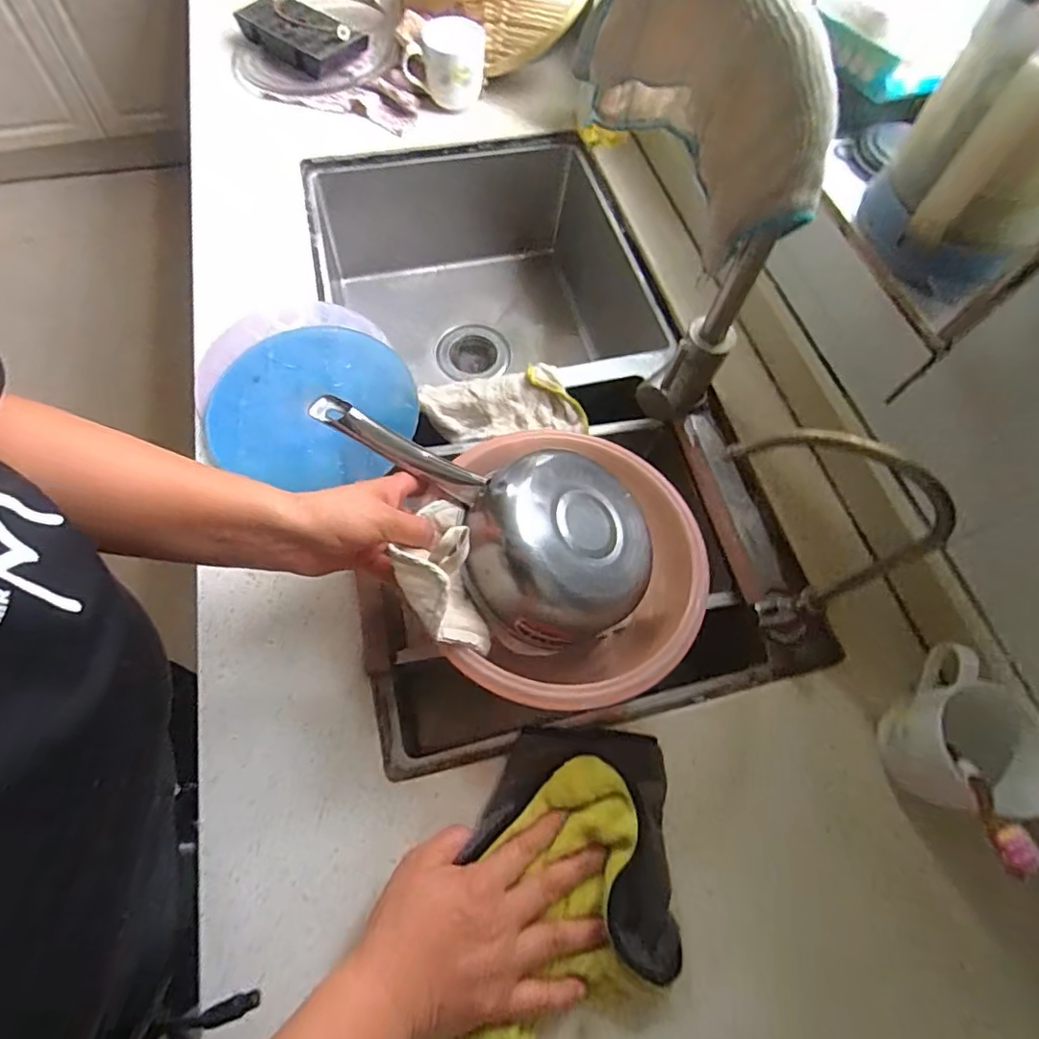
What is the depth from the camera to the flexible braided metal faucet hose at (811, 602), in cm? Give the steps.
Edges: (727, 450), (955, 528)
Physical size across the view ≈ 17.3 cm
Size in pixels = √((955 − 727)² + (528 − 450)²) = 241 px
Focal length ≈ 590 px
Depth = focal length × physical size / size in pixels = 590 × 17.3 / 241 = 42.4 cm
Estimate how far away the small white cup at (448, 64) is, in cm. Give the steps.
Edges: (449, 15), (449, 113)
Physical size across the view ≈ 13.0 cm
Size in pixels = 113 − 15 = 98 px
Depth = focal length × physical size / size in pixels = 590 × 13.0 / 98 = 78.3 cm
